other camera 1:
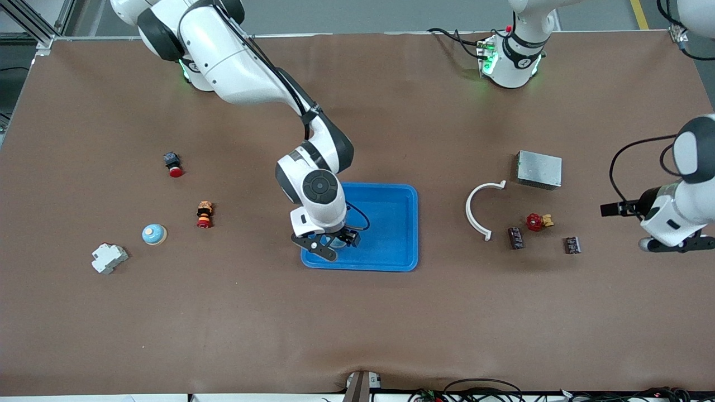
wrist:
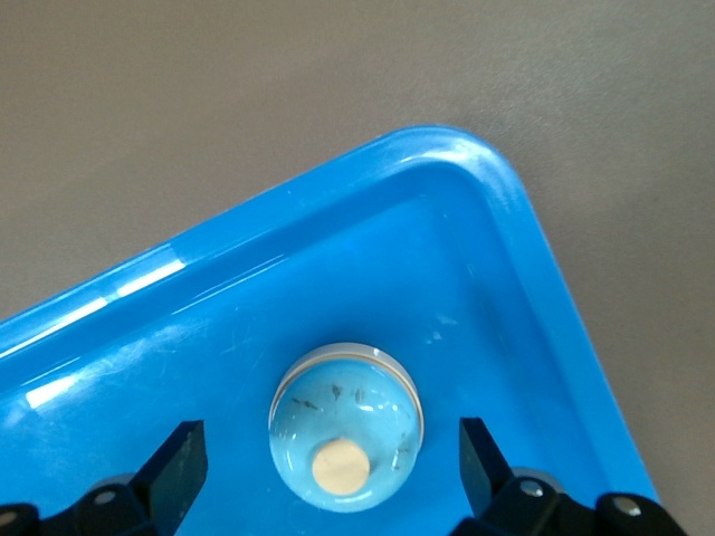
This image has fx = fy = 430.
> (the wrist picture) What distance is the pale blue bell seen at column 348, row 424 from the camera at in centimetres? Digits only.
15
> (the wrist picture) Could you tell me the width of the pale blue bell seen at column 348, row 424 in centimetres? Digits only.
6
